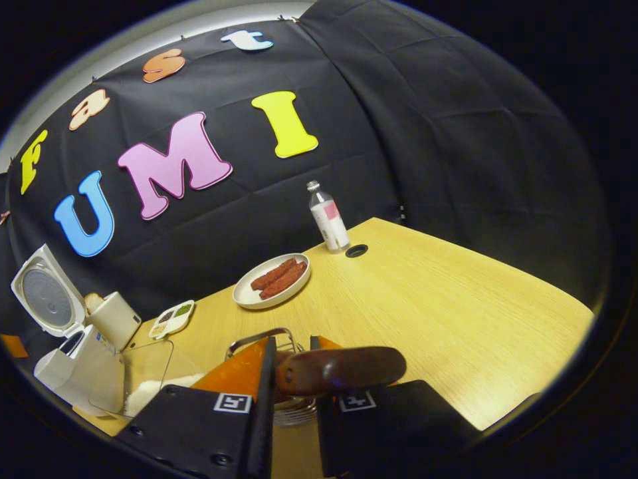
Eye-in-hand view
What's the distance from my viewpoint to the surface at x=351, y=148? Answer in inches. 30.0 in
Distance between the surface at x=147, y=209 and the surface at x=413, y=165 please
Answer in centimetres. 98.4 cm
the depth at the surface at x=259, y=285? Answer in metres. 0.486 m
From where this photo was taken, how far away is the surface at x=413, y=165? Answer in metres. 0.740 m
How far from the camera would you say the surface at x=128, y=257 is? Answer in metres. 0.541 m
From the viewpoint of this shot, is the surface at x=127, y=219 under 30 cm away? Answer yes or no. no
